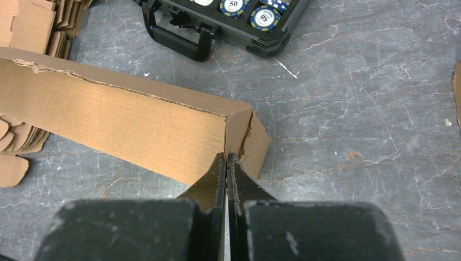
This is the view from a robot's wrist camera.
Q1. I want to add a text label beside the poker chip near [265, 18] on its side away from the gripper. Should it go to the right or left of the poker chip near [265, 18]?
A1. right

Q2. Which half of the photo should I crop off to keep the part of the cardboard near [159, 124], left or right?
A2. right

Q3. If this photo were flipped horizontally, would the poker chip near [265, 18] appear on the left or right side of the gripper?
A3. left

